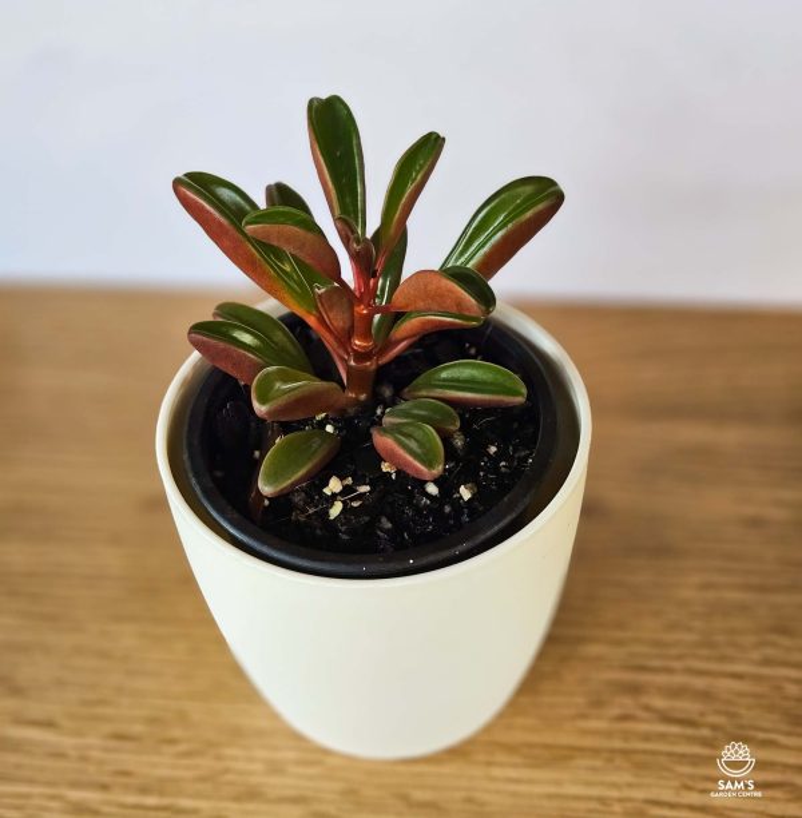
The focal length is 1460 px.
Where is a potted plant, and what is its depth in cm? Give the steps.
Location: (376, 455)
Edge pixels: (344, 102), (403, 754)
Apparent size = sqrt((403 - 344)^2 + (754 - 102)^2) = 655 px
True size ≈ 20.2 cm
Depth = focal length * true size / apparent size = 1460 * 20.2 / 655 = 45.0 cm
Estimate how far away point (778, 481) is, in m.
0.612
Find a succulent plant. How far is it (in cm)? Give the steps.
Location: (361, 301)
Edge pixels: (309, 477), (349, 108)
Apparent size = sqrt((349 - 309)^2 + (477 - 108)^2) = 371 px
True size ≈ 11.3 cm
Depth = focal length * true size / apparent size = 1460 * 11.3 / 371 = 44.5 cm
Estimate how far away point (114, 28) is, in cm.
62.5
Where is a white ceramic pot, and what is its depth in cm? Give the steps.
Location: (385, 627)
Edge pixels: (209, 607), (554, 611)
Apparent size = sqrt((554 - 209)^2 + (611 - 607)^2) = 345 px
True size ≈ 10.7 cm
Depth = focal length * true size / apparent size = 1460 * 10.7 / 345 = 45.3 cm
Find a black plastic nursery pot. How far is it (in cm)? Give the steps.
Location: (388, 493)
Edge pixels: (198, 493), (578, 440)
Apparent size = sqrt((578 - 198)^2 + (493 - 440)^2) = 384 px
True size ≈ 11.9 cm
Depth = focal length * true size / apparent size = 1460 * 11.9 / 384 = 45.2 cm
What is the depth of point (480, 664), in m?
0.470
